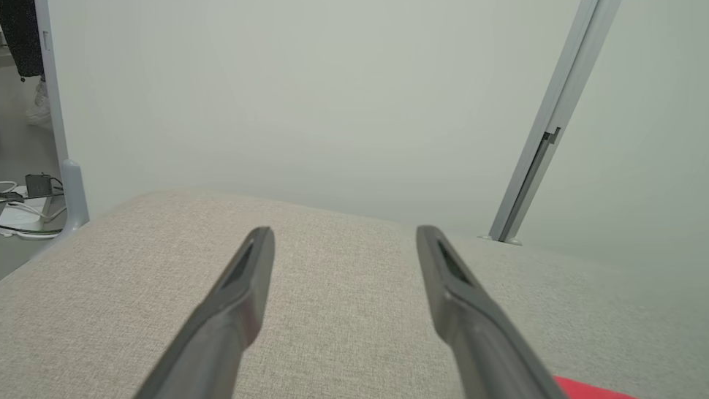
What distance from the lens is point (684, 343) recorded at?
36.4cm

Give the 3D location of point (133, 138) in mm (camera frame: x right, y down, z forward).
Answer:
(-465, -128, 750)

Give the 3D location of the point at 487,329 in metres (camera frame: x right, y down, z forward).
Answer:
(0.026, 0.026, 0.072)

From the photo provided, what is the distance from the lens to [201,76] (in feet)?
2.254

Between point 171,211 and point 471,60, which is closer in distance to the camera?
point 171,211

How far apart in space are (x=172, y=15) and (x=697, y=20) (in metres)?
0.948

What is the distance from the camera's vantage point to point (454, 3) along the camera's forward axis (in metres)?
0.616

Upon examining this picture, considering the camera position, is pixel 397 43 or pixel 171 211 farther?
pixel 397 43

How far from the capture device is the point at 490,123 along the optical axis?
2.318 feet

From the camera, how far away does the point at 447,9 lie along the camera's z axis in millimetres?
621

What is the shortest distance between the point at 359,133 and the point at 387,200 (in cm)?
16.2

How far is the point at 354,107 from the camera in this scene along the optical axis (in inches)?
27.71

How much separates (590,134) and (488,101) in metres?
0.225

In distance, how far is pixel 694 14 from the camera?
0.606 m

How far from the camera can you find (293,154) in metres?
0.752

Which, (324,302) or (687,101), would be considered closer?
(324,302)

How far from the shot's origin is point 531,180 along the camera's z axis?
77.0 centimetres

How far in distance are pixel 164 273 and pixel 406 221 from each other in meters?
0.555

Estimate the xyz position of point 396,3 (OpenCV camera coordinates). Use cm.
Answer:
(7.4, -34.4, 61.9)

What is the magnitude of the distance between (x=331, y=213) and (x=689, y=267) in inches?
35.17

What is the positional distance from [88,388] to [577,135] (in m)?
0.830

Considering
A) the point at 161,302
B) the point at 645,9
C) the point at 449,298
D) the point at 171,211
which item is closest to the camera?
the point at 449,298

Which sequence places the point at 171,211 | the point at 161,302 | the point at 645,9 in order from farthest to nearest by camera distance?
the point at 645,9 → the point at 171,211 → the point at 161,302
